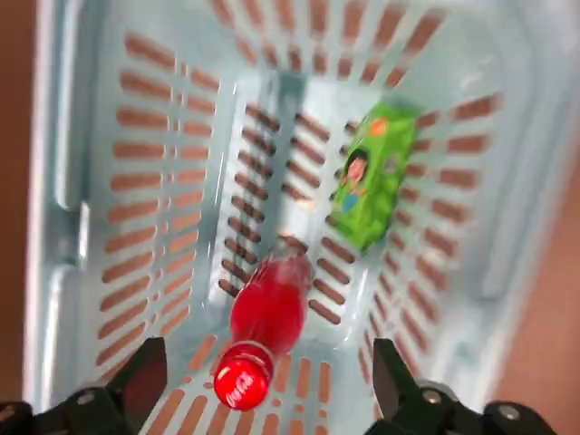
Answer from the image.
Q: If every pixel's y is replaced by the image height minus y, which side of the green snack does the red cola bottle near [267, 312] land on, left or right?
Options: left | right
A: left
Q: If pixel rows were numbered from the bottom of the photo upward, which of the red cola bottle near [267, 312] or the green snack would sit on a higher-numbered row?
Options: the red cola bottle | the green snack
A: the green snack
Q: Suppose someone at the camera is told the red cola bottle near [267, 312] is leftward of the green snack. Were they told the truth?
Options: yes | no
A: yes
